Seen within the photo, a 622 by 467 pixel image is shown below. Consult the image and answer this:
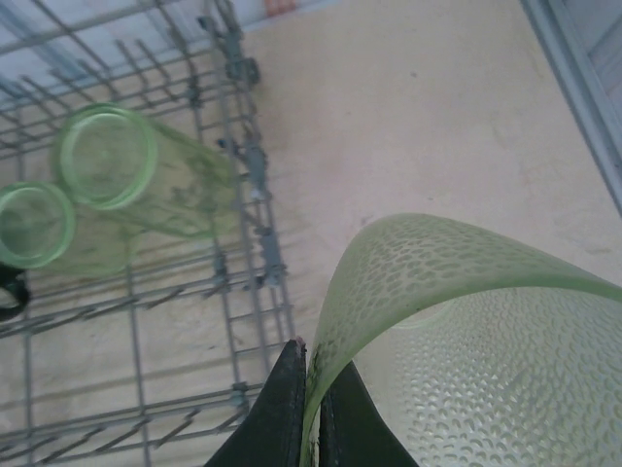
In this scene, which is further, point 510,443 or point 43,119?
point 43,119

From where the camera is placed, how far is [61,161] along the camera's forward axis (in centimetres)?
21.7

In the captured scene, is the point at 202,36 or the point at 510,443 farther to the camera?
the point at 202,36

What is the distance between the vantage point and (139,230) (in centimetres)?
35.6

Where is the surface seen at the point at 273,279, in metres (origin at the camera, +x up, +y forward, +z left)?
(-0.036, 0.287, 0.026)

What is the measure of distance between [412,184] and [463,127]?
7.5cm

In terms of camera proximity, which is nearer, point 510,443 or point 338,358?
point 338,358

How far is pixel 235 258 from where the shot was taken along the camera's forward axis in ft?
1.24

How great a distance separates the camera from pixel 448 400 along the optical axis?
0.416 ft

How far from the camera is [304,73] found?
410 mm

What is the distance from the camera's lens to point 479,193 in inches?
14.04

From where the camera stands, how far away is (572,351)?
112mm

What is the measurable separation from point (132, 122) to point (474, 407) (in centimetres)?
21.2

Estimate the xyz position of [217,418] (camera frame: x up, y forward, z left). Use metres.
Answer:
(-0.172, 0.348, 0.084)

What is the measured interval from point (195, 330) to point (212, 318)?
0.77 inches

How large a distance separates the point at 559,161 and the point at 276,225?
0.893 feet

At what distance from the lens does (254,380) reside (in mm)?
352

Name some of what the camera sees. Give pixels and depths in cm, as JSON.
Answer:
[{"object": "green tumbler", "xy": [466, 360], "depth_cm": 13.1}]
